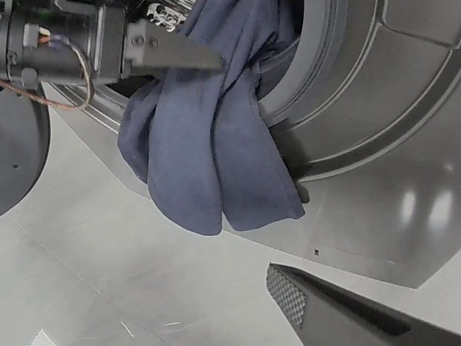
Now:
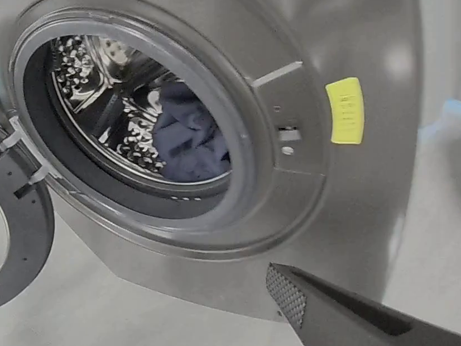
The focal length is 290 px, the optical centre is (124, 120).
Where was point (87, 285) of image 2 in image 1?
[97, 197]
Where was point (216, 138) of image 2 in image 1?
[263, 7]
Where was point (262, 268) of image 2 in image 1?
[312, 193]
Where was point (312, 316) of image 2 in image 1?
on the gripper
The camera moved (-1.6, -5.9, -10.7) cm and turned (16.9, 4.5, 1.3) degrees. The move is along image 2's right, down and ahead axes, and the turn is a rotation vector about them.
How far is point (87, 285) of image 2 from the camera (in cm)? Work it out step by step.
Match in image 1: (97, 197)
Lens distortion: too large to triangulate
Depth ≈ 78.7 cm
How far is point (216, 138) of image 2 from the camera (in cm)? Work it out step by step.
Match in image 1: (263, 7)
Lens distortion: too large to triangulate
Depth ≈ 39.6 cm
